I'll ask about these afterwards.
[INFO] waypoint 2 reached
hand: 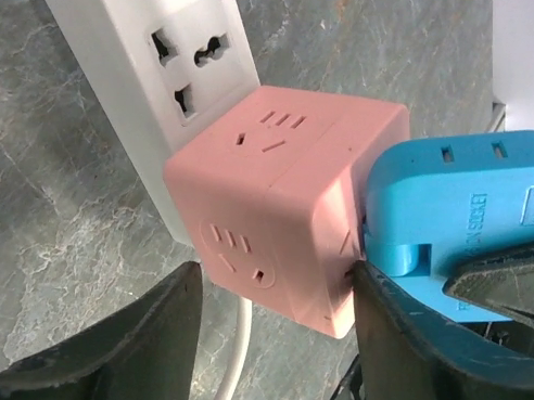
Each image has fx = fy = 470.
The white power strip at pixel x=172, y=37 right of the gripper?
no
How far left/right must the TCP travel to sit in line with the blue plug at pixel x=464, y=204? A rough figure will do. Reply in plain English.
Probably 0.05 metres right.
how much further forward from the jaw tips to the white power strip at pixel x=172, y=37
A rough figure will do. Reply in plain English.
Looks like 0.05 metres.
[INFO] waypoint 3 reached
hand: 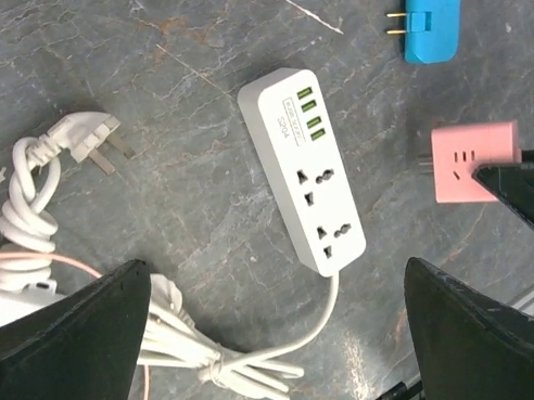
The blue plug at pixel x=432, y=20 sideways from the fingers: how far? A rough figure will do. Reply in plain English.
Approximately 0.12 metres right.
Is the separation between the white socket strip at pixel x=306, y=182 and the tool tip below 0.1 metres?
no
